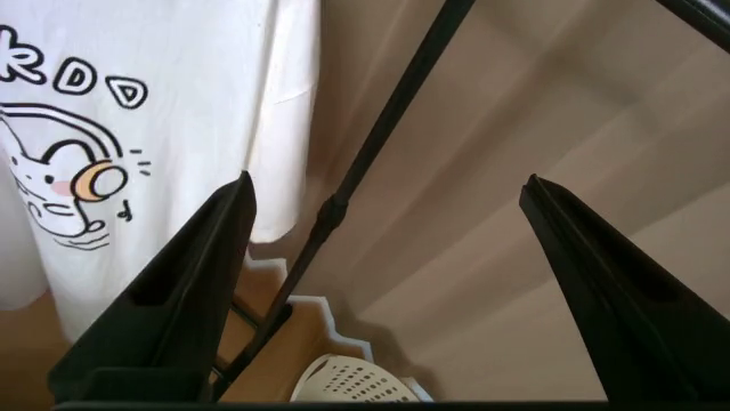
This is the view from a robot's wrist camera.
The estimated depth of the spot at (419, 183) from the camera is 73.9 cm.
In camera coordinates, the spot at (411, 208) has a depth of 79.6 cm.
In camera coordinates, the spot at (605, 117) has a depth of 47.3 cm.
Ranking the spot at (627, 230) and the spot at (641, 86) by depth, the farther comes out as the spot at (627, 230).
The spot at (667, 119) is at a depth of 43.5 cm.
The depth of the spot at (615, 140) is 48.3 cm.
